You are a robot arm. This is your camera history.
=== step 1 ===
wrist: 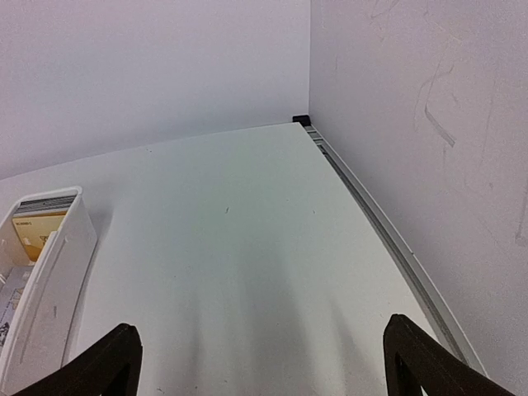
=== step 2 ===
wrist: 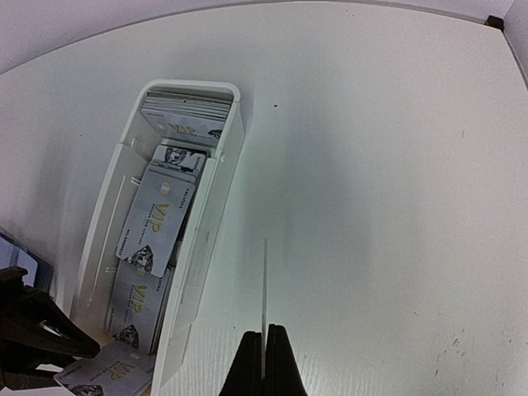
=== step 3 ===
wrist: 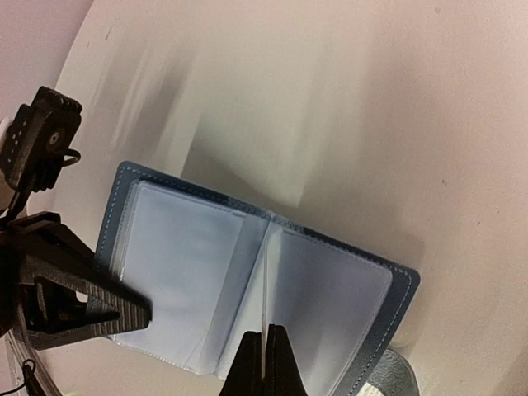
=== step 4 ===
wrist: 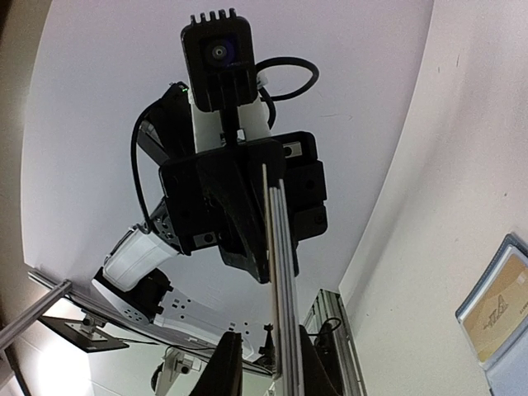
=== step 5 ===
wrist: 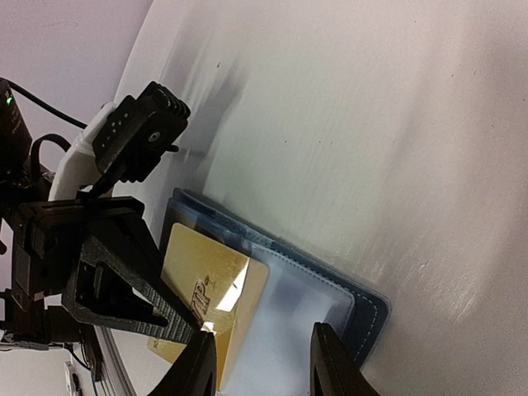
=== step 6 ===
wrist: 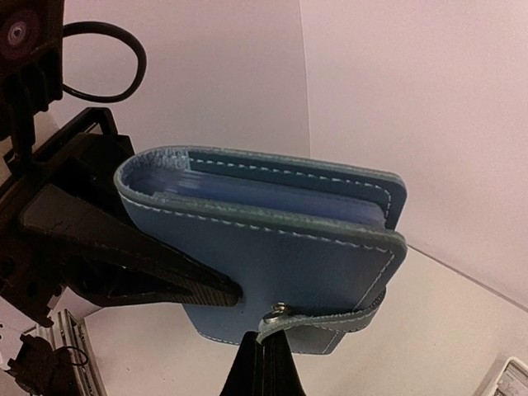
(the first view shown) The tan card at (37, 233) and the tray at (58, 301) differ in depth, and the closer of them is the tray.
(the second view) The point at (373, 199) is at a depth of 10in.
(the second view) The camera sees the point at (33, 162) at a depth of 13in.
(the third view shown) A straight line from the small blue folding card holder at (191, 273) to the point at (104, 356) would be 8in long.
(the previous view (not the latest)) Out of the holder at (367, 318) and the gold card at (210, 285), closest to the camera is the holder.
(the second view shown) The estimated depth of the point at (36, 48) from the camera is 16in.
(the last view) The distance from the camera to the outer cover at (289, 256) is 3in.
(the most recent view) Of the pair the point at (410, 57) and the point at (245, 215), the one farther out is the point at (410, 57).
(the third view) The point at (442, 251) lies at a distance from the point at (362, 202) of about 2in.
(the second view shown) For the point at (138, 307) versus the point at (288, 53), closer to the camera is the point at (138, 307).
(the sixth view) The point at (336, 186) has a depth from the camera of 3in.
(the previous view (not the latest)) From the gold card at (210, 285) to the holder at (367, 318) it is 3in.
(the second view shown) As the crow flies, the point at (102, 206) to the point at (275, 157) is 6in.
